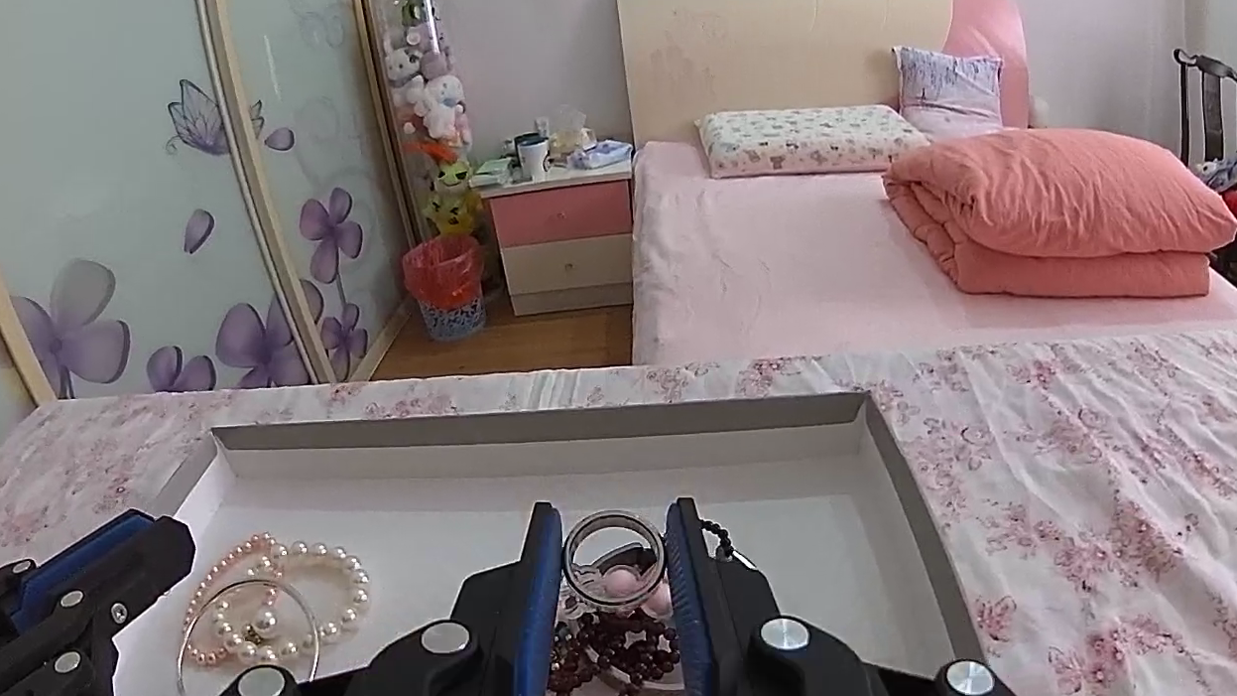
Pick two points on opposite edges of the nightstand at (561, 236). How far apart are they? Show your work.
True span: about 45.1 cm
Endpoints: (554, 169), (570, 308)
Span in the image = sqrt((570 - 554)^2 + (308 - 169)^2) = 140 px
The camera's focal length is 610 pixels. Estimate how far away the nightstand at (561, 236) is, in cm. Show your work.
Depth = focal length * true span / span in the image = 610 * 45.1 / 140 = 196.5 cm
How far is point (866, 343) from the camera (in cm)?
88.2
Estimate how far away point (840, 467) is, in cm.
23.9
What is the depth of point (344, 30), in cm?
166.9
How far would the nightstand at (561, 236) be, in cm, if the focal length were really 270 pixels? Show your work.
Depth = focal length * true span / span in the image = 270 * 45.1 / 140 = 87.0 cm
